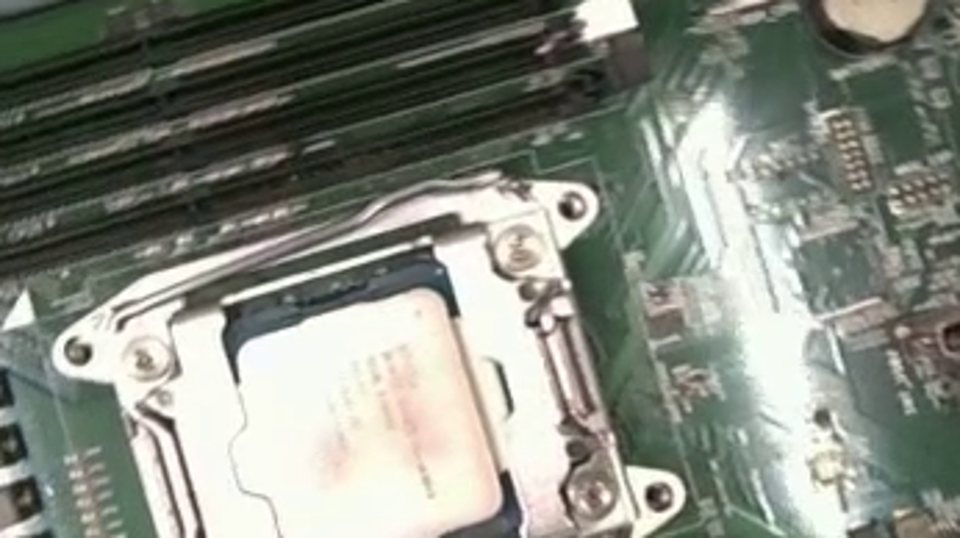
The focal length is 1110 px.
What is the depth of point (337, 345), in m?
0.194
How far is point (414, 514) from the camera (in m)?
0.194
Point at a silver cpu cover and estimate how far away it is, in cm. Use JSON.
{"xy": [375, 450], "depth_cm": 19.4}
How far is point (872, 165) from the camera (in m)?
0.209
